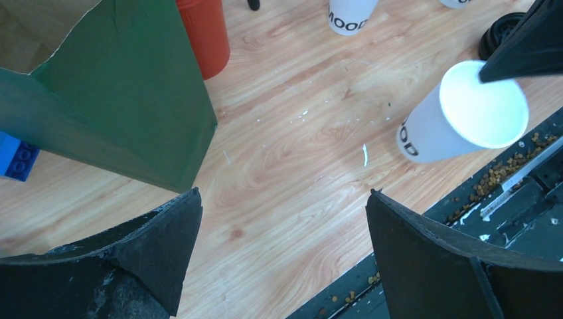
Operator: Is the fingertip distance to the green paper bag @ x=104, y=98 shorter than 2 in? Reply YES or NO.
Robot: NO
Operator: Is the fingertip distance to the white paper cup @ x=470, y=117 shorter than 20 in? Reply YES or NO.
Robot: YES
